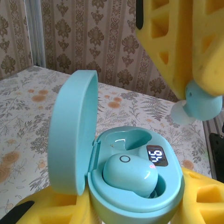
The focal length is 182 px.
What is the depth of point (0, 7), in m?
0.591
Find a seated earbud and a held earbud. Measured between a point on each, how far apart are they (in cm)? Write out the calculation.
Seated earbud: pixel (130, 174), depth ≈ 6.4 cm
Held earbud: pixel (203, 104), depth ≈ 7.2 cm
Difference across the image ≈ 3.9 cm
Depth difference = 7.2 - 6.4 = 0.8 cm
Distance = sqrt(difference across the image^2 + depth difference^2) = sqrt(3.9^2 + 0.8^2) = 4.0 cm
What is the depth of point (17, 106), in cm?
52.1
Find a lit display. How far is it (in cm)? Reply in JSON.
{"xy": [156, 156], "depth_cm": 8.3}
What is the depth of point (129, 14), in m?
0.643
